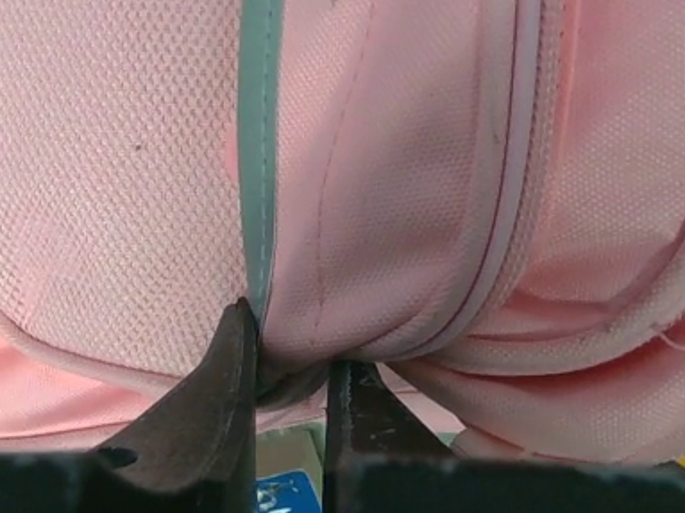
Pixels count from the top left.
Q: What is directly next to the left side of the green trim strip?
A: A panel of pink mesh fabric is directly to the left of the green strip.
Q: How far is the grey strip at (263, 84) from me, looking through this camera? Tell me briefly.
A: In this image, the depth of the grey strip at (263, 84) is roughly 11cm.
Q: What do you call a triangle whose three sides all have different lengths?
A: It is called a scalene triangle.
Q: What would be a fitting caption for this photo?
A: A dark gripper pinches the fabric of a pink bag with stitched seams.
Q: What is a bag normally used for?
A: Carrying and storing belongings
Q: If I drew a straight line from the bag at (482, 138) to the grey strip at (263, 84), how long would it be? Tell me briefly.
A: Straight-line distance, the bag at (482, 138) to the grey strip at (263, 84): 3cm.
